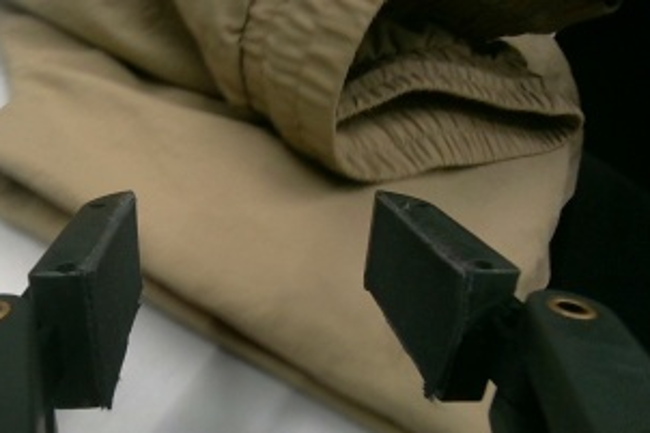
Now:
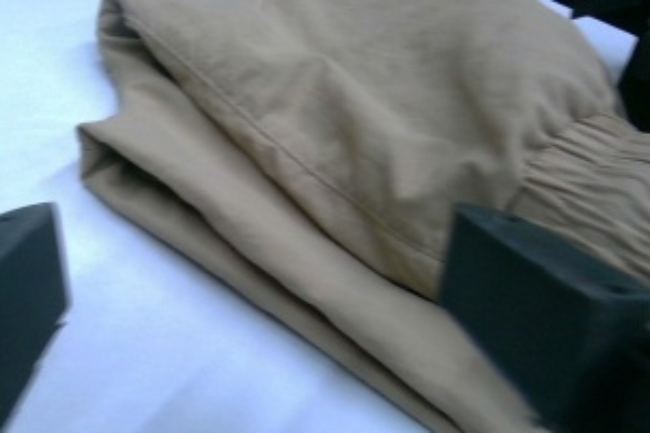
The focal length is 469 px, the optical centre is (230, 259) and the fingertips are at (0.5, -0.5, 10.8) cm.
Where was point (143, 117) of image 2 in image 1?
[27, 112]
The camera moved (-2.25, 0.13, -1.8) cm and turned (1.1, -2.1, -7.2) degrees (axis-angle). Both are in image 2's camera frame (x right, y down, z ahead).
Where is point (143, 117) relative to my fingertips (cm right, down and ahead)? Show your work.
Match in image 1: (27, 112)
Lens distortion: small
With the camera's turn undone = (27, 112) rotated by (-1.1, 2.1, 7.2) degrees = (67, 101)
Disparity in x = 67 - 143 = -76 px
Pixels from centre = 67 - 230 = -163 px
Depth = (focal length × move right - pixels from centre × move ahead) / disparity = (469 × (-2.25) - (-163) × (-1.8)) / (-76) = (-1055.25 - 293.4) / (-76) = -1348.65 / (-76) = 17.7 cm
Right of the camera = (x - centre x) × depth / focal length = (143 - 230) × 17.7 / 469 = -3.3 cm
Down from the camera = (y - centre y) × depth / focal length = (117 - 259) × 17.7 / 469 = -5.4 cm
Offset = (right, down, depth) - fingertips = (-3.3, -5.4, 17.7) - (0.5, -0.5, 10.8) = (-3.8, -4.9, 6.9) cm
Between the fingers? no
